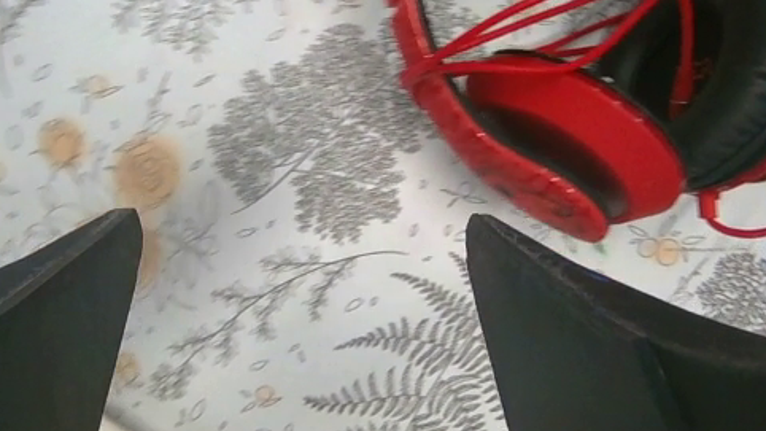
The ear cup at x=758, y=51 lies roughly 164 millimetres from the fingertips.
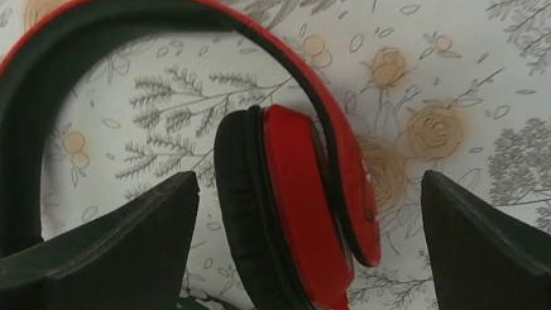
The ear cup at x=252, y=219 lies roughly 45 millimetres from the fingertips.
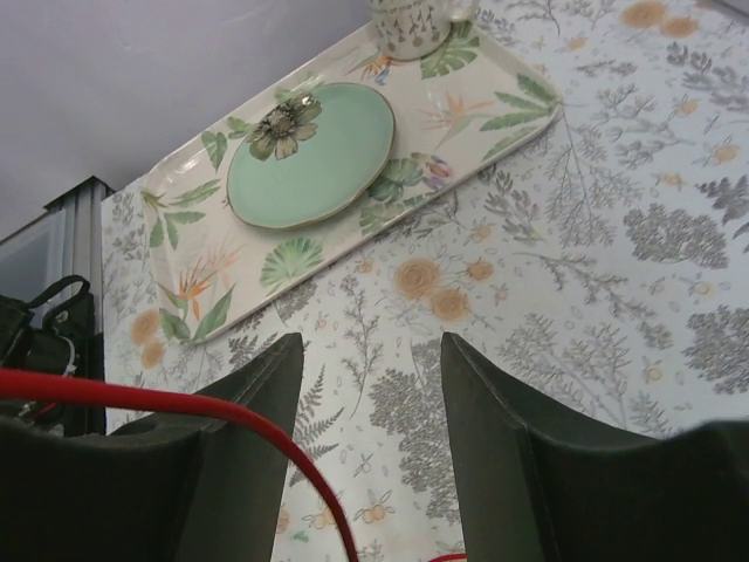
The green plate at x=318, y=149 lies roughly 397 millimetres from the fingertips.
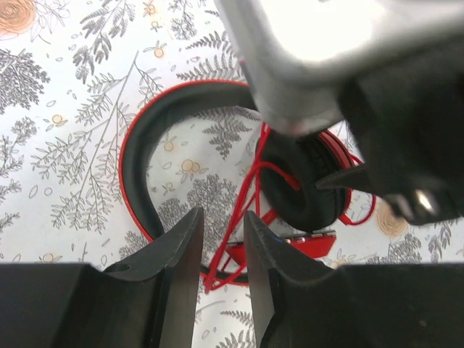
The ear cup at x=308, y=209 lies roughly 92 millimetres from the fingertips.
